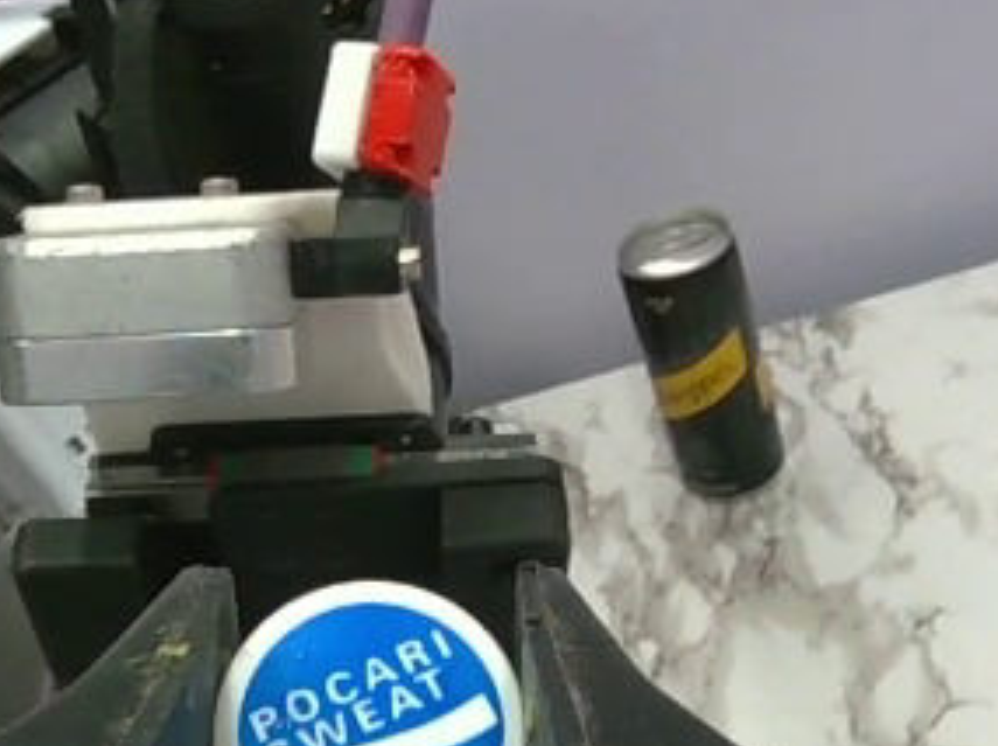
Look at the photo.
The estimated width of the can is 51 millimetres.
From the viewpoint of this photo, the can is 623 millimetres away.
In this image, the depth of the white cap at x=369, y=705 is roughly 115 millimetres.
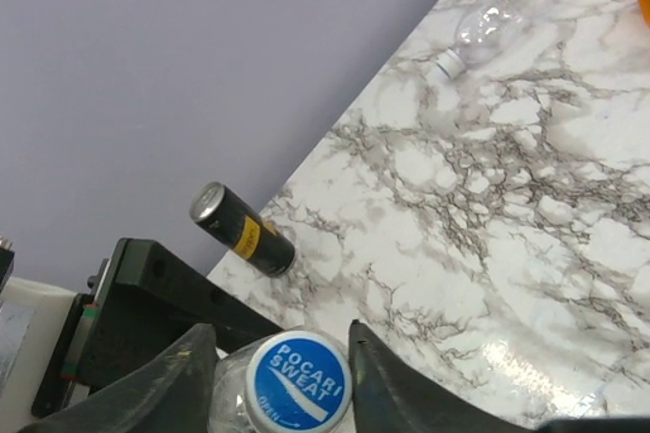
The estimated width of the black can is 50 millimetres.
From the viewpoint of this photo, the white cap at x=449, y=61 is 606 millimetres away.
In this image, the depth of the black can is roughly 560 millimetres.
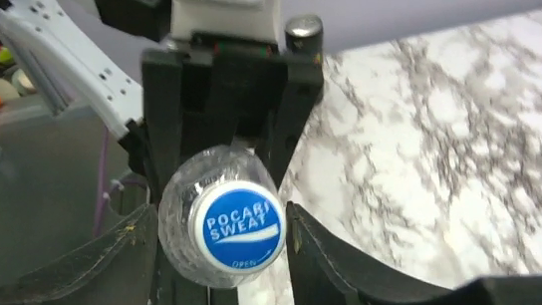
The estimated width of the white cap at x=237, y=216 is 29 millimetres.
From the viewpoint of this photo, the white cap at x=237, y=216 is 118 millimetres away.
